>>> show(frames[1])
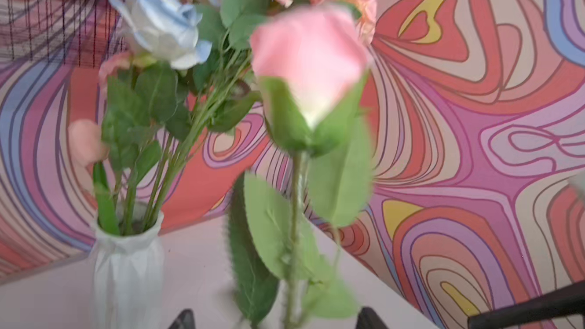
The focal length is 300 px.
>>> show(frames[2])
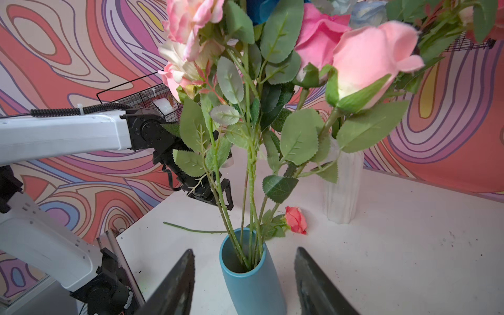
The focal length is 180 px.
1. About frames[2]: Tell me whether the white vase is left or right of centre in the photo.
right
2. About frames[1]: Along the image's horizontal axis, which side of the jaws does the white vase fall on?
left
